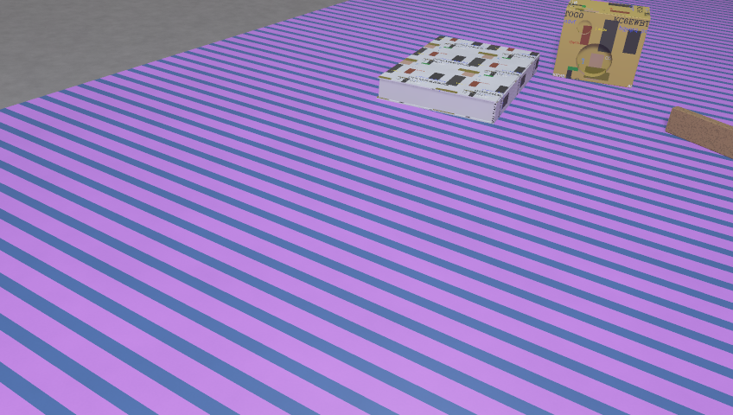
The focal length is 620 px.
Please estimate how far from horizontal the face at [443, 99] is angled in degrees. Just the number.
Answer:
90
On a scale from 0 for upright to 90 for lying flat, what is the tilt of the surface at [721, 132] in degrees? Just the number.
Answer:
0
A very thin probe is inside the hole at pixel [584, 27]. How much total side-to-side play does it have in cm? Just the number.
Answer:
1.5
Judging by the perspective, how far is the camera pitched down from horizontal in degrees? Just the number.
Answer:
31
